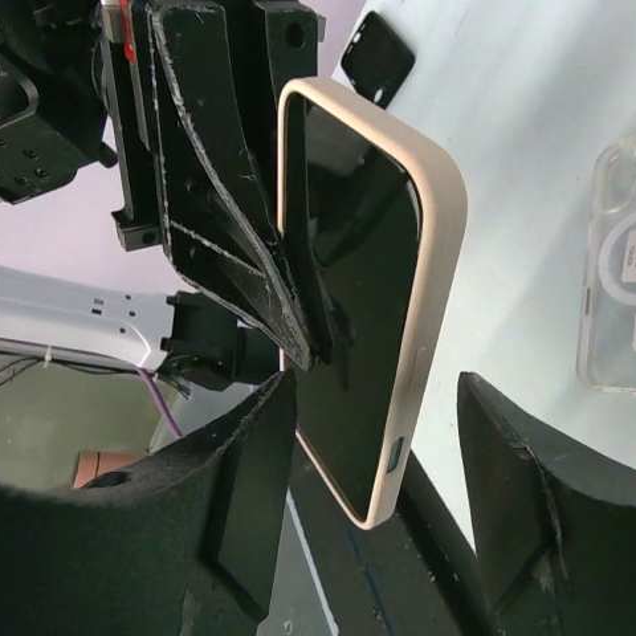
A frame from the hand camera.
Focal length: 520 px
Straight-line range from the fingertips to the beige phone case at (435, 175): 64 mm.
